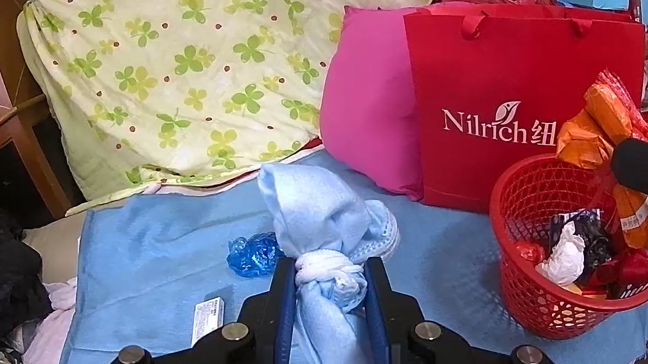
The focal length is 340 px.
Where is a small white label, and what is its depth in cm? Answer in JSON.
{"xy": [207, 312], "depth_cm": 46.8}
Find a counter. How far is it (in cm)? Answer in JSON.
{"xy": [149, 244], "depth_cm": 67.8}
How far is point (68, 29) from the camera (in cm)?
80.0
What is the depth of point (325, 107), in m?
0.778
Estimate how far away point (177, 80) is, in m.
0.974
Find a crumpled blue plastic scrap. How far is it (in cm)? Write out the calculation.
Pixel: (252, 255)
Edge pixels: (250, 236), (259, 277)
Size in pixels = sqrt((259 - 250)^2 + (277 - 236)^2) = 42 px
True size ≈ 6.8 cm
Distance = focal length * true size / size in pixels = 340 * 6.8 / 42 = 55.0 cm
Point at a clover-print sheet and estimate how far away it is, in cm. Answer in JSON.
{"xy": [227, 6], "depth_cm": 95.2}
